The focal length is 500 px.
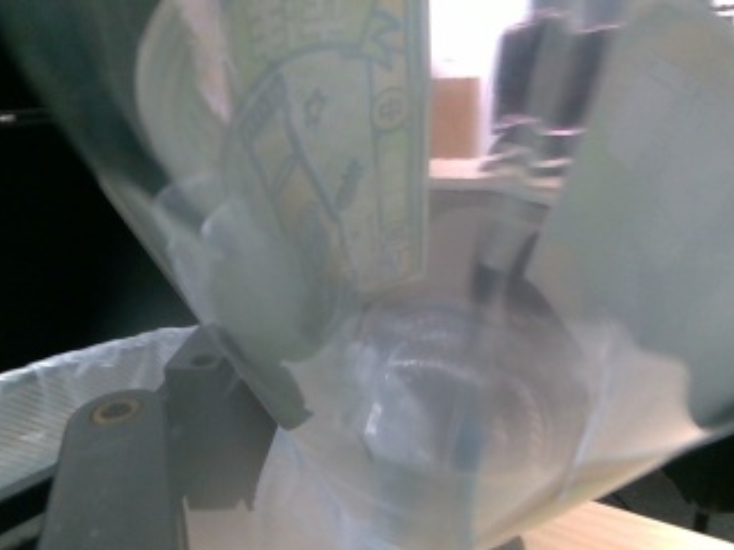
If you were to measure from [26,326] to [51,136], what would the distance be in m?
0.515

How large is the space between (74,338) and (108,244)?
0.963ft

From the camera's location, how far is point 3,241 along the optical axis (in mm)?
1311

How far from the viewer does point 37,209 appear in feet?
4.520

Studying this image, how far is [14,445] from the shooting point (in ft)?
0.879

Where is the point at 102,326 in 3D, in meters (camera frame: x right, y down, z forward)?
(-0.804, 0.158, 1.569)

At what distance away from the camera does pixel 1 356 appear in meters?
1.328

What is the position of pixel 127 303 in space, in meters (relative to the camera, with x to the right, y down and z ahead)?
(-0.758, 0.091, 1.632)

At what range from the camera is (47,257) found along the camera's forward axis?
1.412m

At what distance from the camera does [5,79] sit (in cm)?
130.1

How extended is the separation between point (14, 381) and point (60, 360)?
0.070ft

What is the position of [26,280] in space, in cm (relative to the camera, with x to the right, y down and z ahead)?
(-89.7, 1.5, 137.0)

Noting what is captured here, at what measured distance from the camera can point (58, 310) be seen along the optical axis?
144.7cm

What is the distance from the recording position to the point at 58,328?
1.451 metres

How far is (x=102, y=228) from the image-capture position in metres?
1.545
